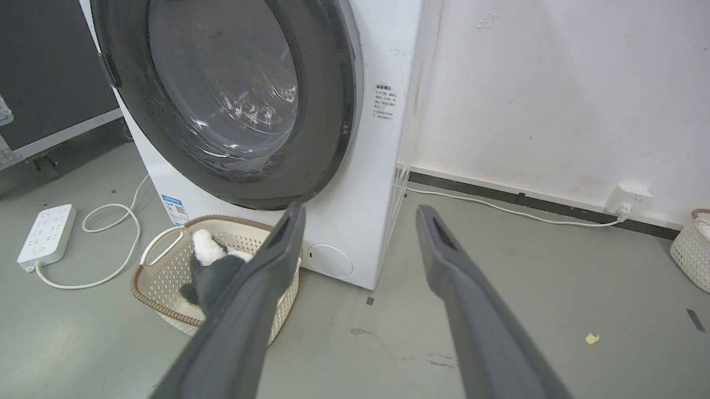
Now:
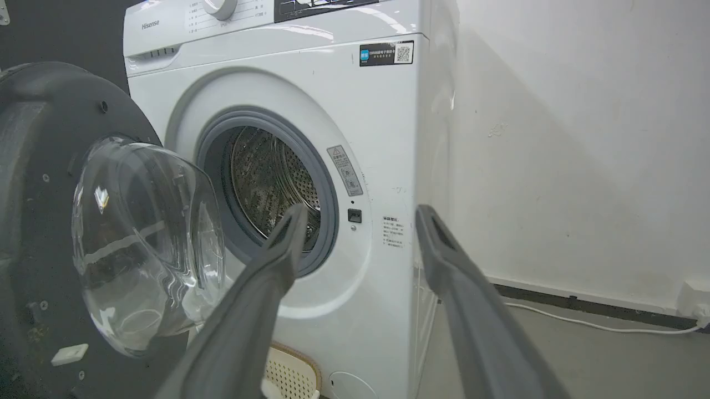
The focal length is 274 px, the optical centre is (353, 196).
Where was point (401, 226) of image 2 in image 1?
[394, 96]
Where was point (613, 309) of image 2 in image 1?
[552, 205]
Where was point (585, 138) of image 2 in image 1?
[570, 38]
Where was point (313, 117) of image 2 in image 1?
out of view
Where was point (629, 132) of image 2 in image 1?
[612, 35]
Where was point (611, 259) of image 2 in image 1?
[562, 161]
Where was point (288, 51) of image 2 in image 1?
out of view
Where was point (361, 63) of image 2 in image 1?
out of view
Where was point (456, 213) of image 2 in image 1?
[431, 111]
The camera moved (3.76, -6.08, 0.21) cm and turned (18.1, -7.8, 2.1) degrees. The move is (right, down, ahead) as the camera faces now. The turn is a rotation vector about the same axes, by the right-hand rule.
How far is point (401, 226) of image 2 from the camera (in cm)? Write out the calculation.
Match in image 1: (394, 96)
Lens distortion: small
With the camera's turn undone = (394, 96) rotated by (-18.1, 7.8, -2.1) degrees = (428, 183)
Parallax in y = 183 − 226 = -43 px
Pixels from centre = 183 − 196 = -13 px
Depth = (focal length × move down − pixels from centre × move ahead) ÷ parallax = (274 × (-6.08) − (-13) × 0.21) ÷ (-43) = (-1665.92 − (-2.73)) ÷ (-43) = -1663.19 ÷ (-43) = 38.7 cm
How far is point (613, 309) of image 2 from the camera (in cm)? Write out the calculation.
Match in image 1: (552, 205)
Lens distortion: too large to triangulate
Depth ≈ 77.3 cm
